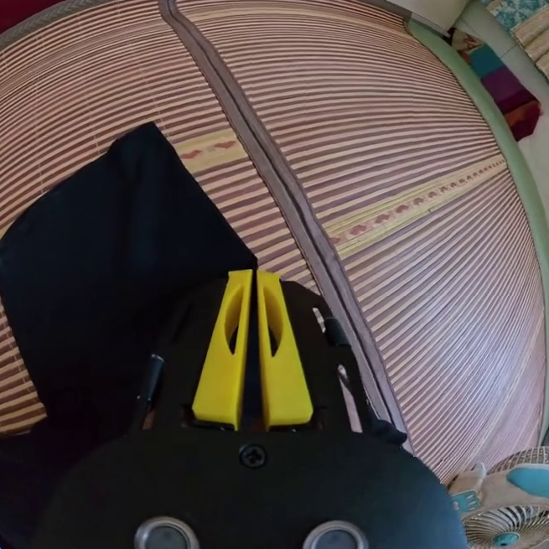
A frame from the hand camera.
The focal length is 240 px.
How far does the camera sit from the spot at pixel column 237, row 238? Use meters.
Approx. 0.23 meters.
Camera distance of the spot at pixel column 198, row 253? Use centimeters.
Approx. 22 centimeters.
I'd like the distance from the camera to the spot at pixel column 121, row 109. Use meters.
Approx. 0.21 meters.
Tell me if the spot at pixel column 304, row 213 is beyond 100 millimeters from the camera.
Yes.
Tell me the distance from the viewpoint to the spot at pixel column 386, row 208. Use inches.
Approx. 11 inches.
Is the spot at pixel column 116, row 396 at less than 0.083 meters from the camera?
No.
